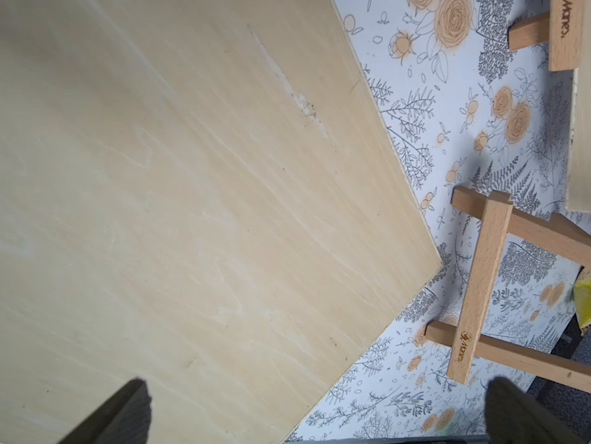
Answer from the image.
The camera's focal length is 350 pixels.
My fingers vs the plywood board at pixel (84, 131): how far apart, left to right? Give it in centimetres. 11.3cm to the left
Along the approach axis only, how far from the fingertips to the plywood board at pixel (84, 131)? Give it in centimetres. 10.3cm
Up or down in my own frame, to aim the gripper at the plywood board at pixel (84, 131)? up
